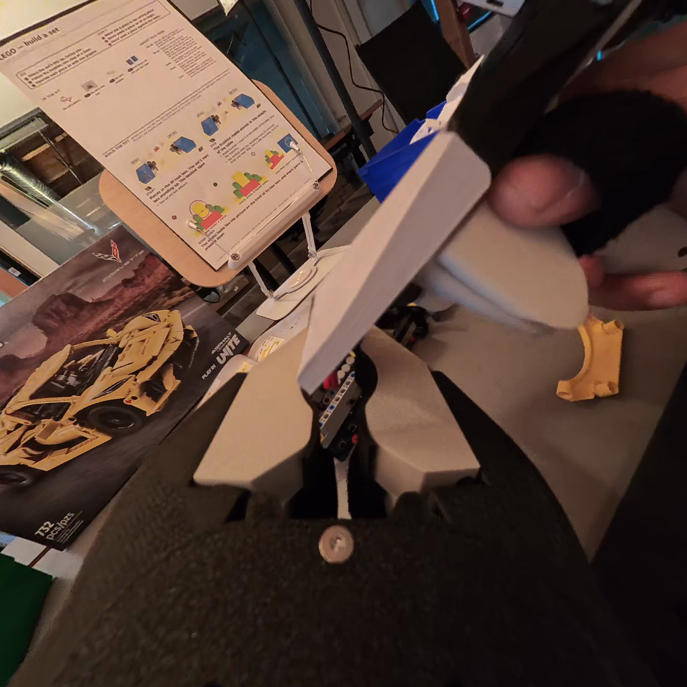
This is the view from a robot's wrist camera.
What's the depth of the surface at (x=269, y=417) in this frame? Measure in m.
0.079 meters
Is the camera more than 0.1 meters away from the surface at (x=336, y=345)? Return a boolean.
false
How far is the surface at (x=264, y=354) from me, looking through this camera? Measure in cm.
43.8 centimeters
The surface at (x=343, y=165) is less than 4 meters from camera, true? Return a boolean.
true
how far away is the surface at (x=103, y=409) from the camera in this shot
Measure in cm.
41.4 centimeters
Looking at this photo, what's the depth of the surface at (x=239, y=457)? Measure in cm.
6.8 centimeters
